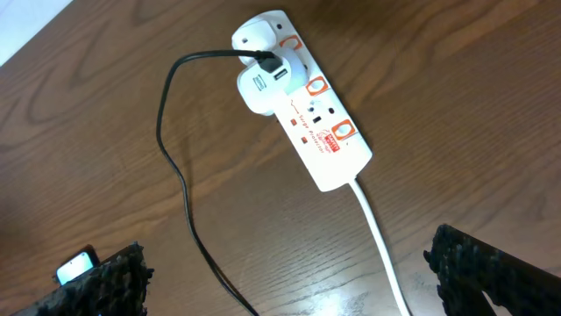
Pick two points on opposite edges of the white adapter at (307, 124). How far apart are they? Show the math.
Real size ~ 20.6 cm
Opposite edges: (244, 24), (344, 183)
Apparent size = sqrt((344 - 244)**2 + (183 - 24)**2) = 188 px
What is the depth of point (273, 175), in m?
0.336
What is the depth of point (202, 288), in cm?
36.3
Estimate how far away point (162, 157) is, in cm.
37.7
